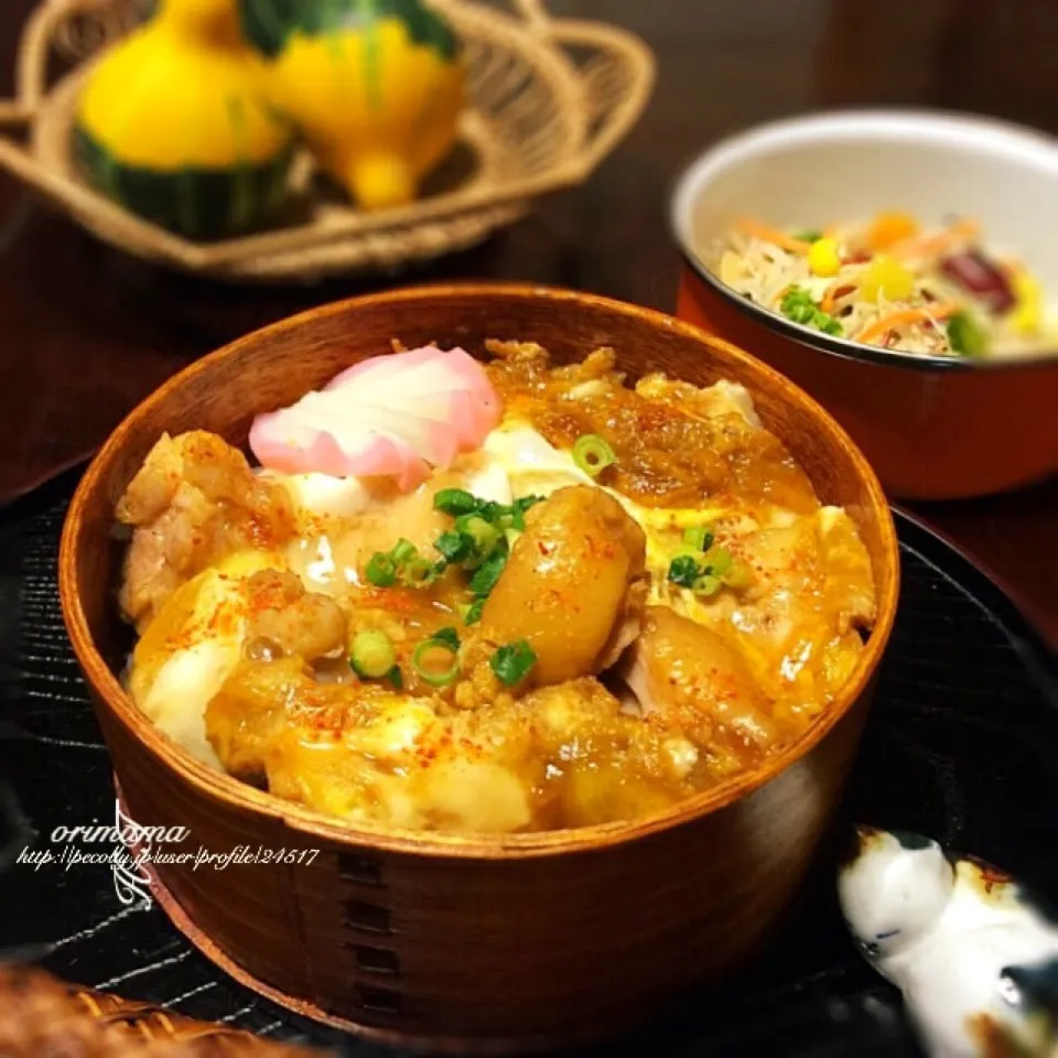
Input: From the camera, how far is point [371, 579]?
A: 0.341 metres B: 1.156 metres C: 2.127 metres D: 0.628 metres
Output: A
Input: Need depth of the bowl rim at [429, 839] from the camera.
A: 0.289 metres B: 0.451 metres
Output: A
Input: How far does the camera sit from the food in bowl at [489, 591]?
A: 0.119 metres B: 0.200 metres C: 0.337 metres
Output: C
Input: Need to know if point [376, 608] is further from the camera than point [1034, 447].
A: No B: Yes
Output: A
